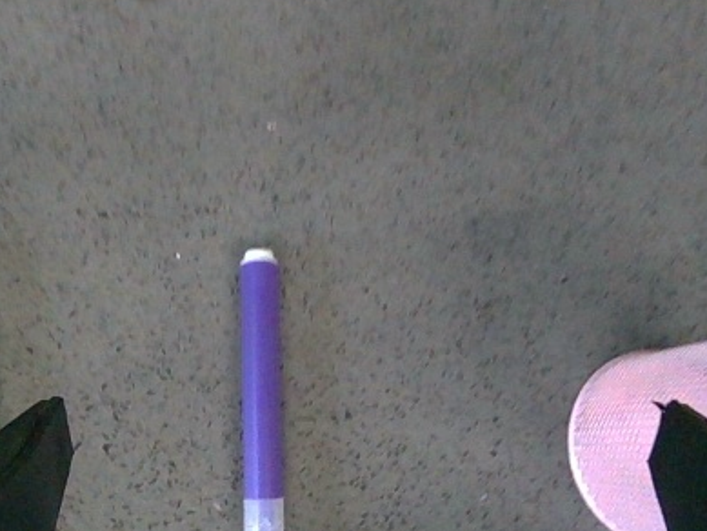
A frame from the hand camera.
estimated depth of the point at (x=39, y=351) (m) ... 0.272
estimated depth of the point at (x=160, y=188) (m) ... 0.297
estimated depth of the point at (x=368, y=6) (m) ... 0.337
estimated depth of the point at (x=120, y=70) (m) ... 0.307
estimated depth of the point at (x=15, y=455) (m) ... 0.080
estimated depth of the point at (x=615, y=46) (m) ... 0.357
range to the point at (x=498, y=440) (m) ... 0.299
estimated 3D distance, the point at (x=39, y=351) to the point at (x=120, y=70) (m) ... 0.125
